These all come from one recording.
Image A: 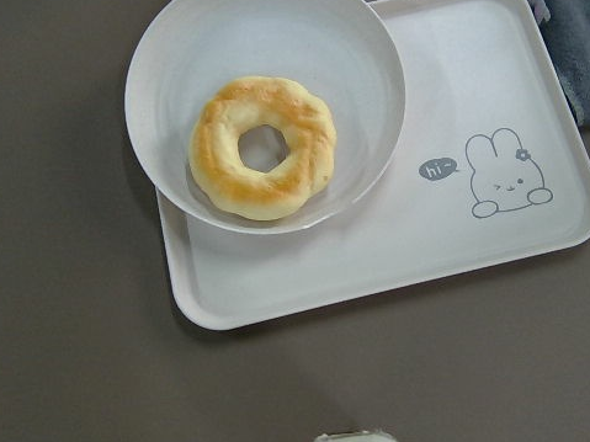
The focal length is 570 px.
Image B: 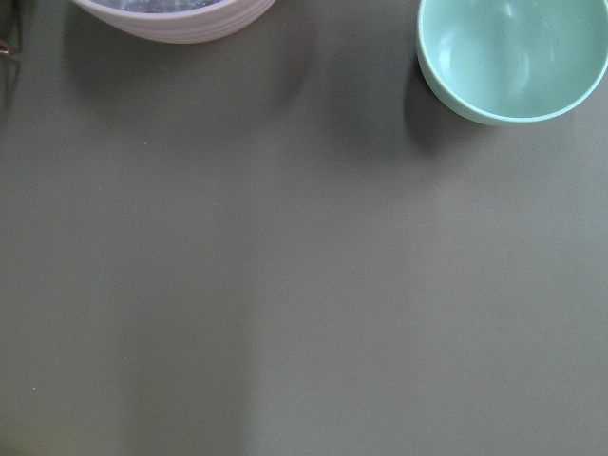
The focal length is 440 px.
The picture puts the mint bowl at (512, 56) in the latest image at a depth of 34.6cm.
